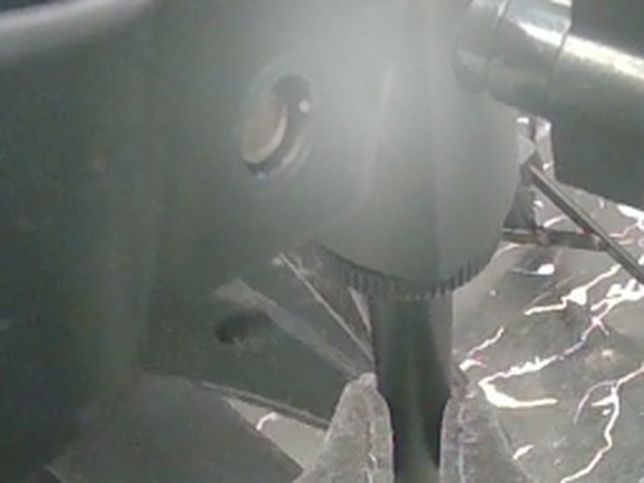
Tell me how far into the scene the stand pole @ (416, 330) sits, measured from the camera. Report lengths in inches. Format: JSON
{"value_in": 5.0}
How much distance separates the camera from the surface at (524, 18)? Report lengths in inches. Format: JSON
{"value_in": 4.1}
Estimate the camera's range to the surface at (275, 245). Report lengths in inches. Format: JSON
{"value_in": 3.9}
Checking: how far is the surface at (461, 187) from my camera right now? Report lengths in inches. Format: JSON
{"value_in": 4.6}
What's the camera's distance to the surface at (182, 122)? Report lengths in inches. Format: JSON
{"value_in": 3.3}
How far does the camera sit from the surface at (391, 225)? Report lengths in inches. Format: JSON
{"value_in": 4.7}
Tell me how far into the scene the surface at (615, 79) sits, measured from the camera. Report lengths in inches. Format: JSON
{"value_in": 4.0}
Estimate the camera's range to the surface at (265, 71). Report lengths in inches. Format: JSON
{"value_in": 3.5}
